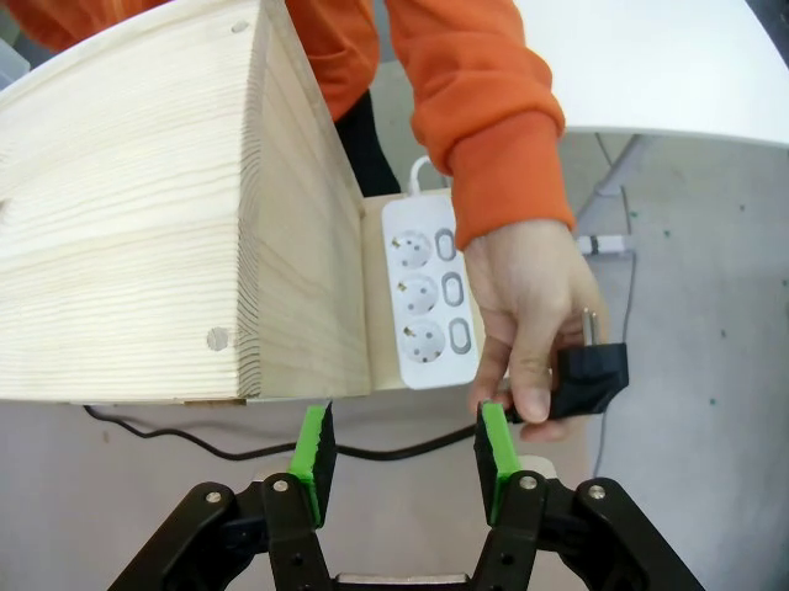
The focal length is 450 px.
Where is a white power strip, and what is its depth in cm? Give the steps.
Pixel: (428, 283)
Edge pixels: (417, 196), (442, 385)
Apparent size = √((442 − 417)² + (385 − 196)²) = 191 px
Physical size ≈ 17.8 cm
Distance = focal length × physical size / apparent size = 450 × 17.8 / 191 = 41.9 cm
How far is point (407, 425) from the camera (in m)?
0.460
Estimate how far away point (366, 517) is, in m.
0.445
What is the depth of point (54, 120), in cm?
17.3
